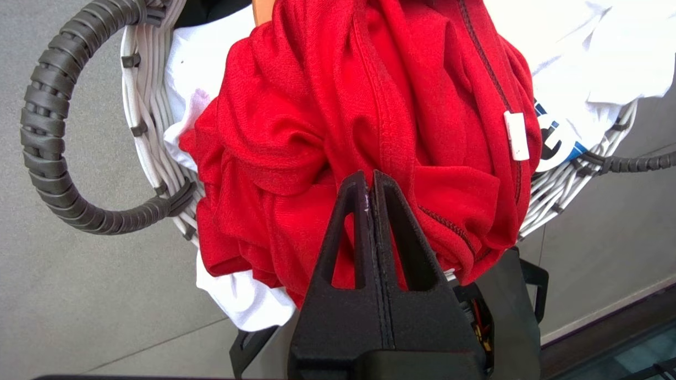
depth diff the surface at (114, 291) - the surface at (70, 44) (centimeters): 51
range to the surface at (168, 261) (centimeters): 67
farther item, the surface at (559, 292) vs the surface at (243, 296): surface at (559, 292)
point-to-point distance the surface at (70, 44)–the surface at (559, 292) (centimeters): 126
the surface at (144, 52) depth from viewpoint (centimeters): 20
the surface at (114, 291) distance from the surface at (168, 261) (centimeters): 11
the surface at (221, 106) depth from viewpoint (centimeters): 16
